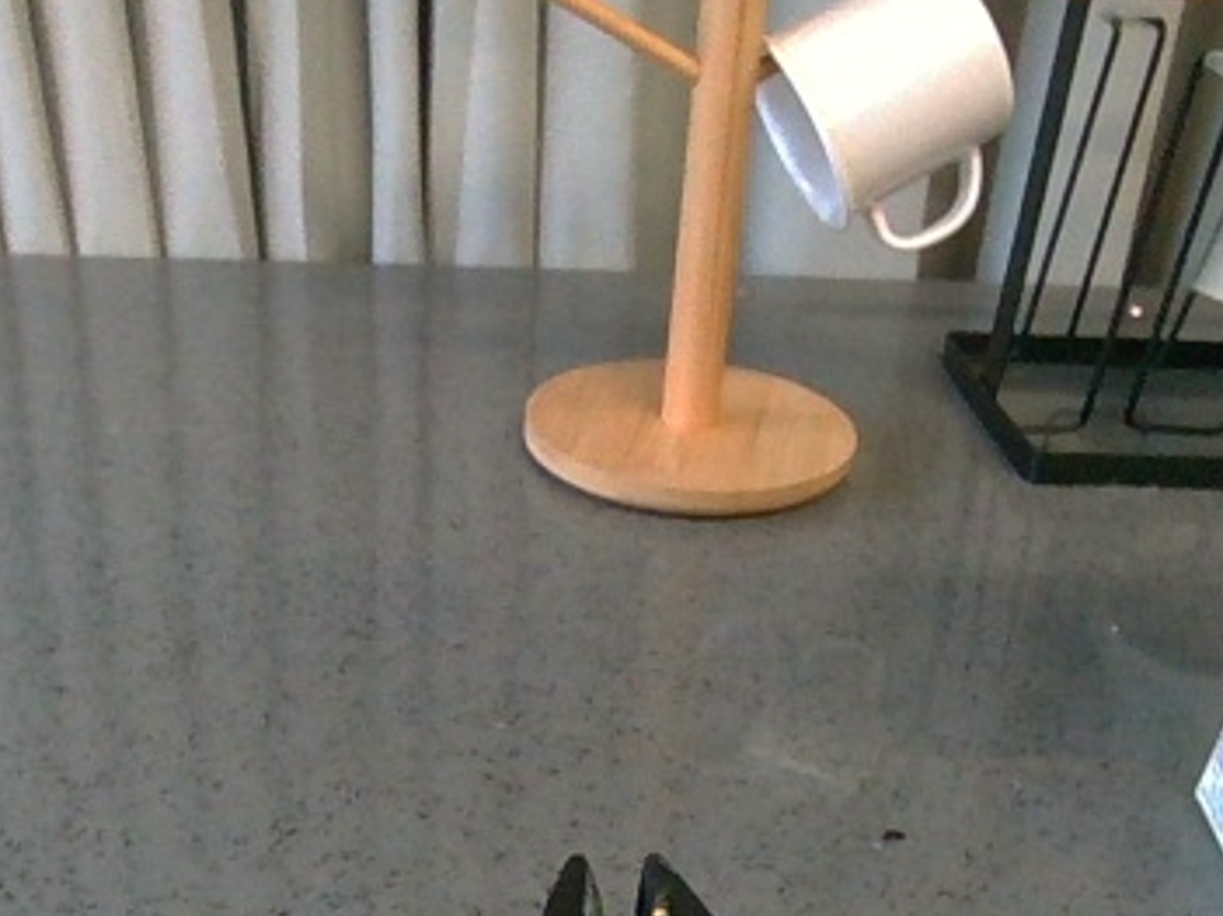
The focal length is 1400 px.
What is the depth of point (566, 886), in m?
0.09
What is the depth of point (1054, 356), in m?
0.64
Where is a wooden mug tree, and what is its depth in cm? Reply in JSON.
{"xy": [684, 433], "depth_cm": 53.0}
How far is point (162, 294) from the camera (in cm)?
69.8
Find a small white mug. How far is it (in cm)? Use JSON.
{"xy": [886, 92], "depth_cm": 45.7}
